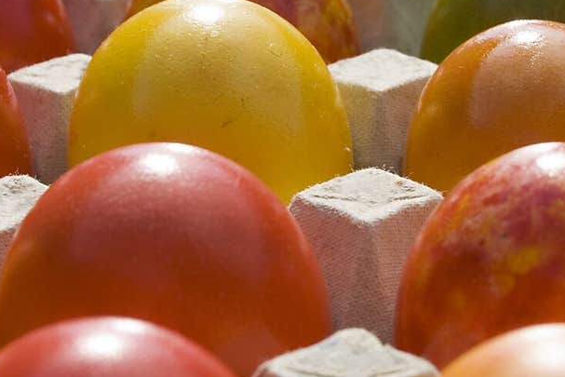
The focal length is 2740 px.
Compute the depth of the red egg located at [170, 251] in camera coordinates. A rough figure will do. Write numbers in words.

thirty-nine centimetres

